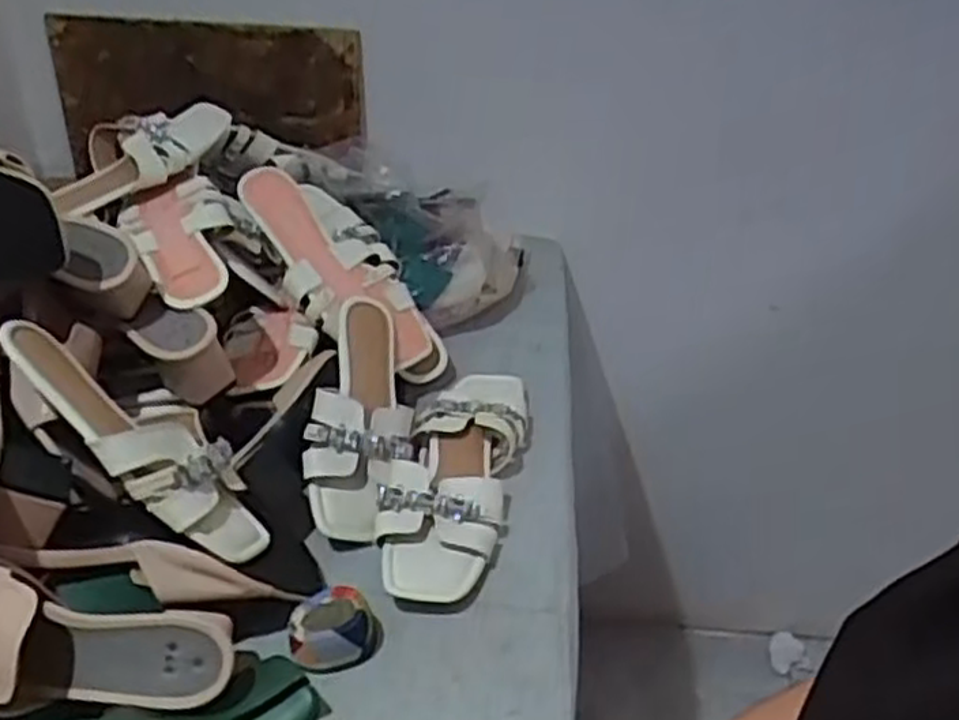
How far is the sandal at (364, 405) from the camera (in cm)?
83.6
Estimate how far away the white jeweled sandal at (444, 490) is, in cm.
82.2
